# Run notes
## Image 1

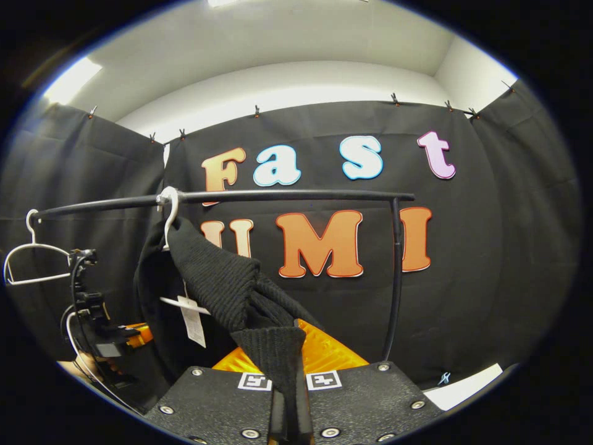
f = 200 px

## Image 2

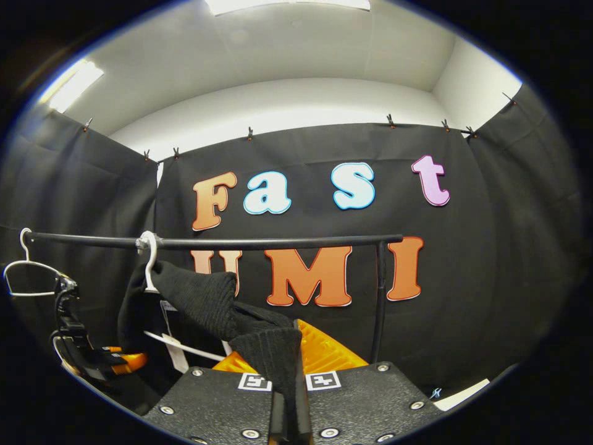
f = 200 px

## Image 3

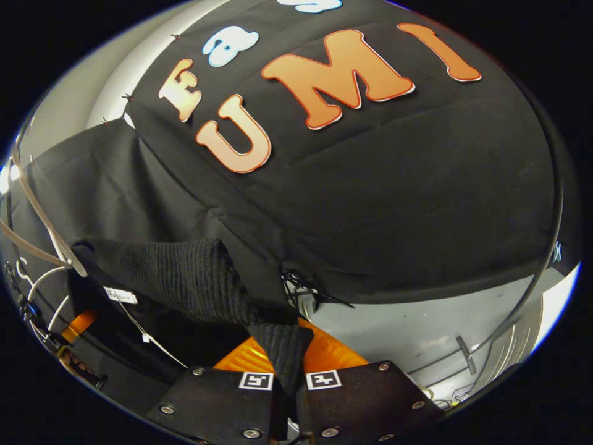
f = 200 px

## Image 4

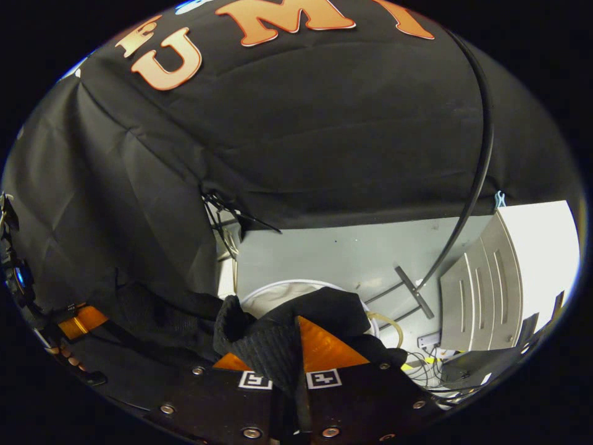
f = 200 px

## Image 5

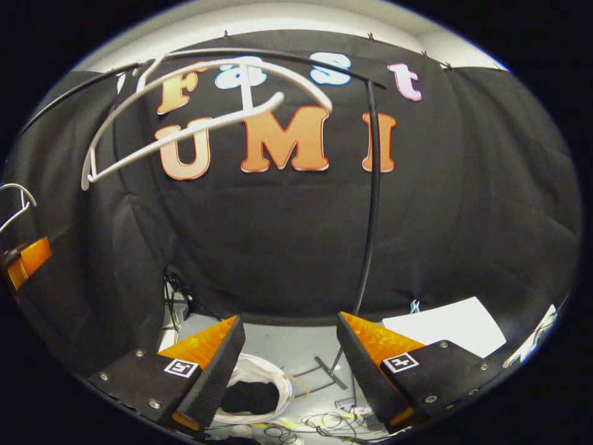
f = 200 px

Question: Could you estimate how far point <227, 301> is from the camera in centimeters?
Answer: The depth of point <227, 301> is 114.3 cm.

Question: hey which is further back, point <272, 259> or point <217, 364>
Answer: Checking point <272, 259> against point <217, 364>, the farther from the camera turns out to be point <272, 259>.

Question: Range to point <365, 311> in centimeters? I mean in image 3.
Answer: Seen from the camera, point <365, 311> lies at a depth of 108.9 cm.

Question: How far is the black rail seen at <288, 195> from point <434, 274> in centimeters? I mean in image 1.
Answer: The straight-line distance between the black rail seen at <288, 195> and point <434, 274> is 84.4 cm.

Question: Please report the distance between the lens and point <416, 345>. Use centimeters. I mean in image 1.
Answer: The z-distance from the camera to point <416, 345> is 69.8 cm.

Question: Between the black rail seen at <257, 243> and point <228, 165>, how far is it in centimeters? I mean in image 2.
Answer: distance from point <228, 165> to the black rail seen at <257, 243> is roughly 92.4 cm

